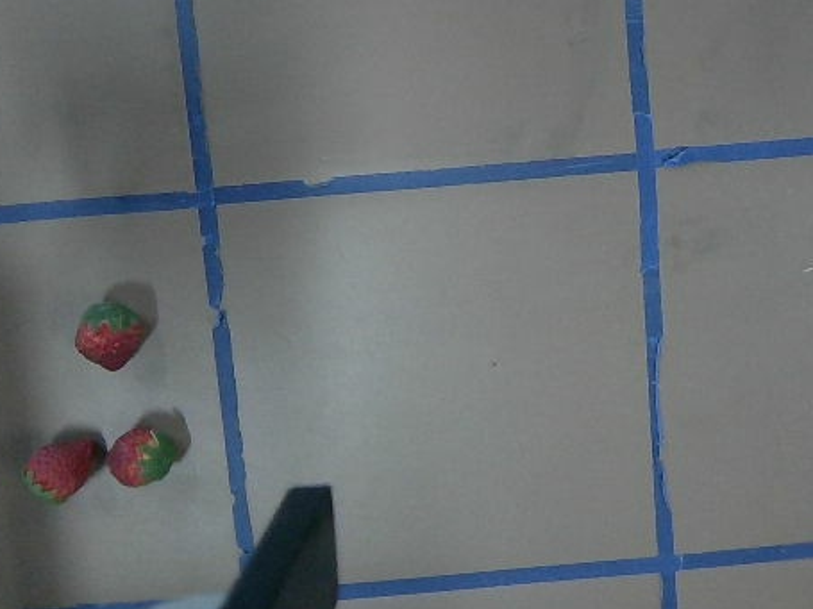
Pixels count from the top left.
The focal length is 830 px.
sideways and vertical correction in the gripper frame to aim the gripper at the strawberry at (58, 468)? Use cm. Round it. The gripper should go 26cm left and 11cm down.
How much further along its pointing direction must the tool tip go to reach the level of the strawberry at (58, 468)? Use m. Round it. 0.27m along the approach axis.
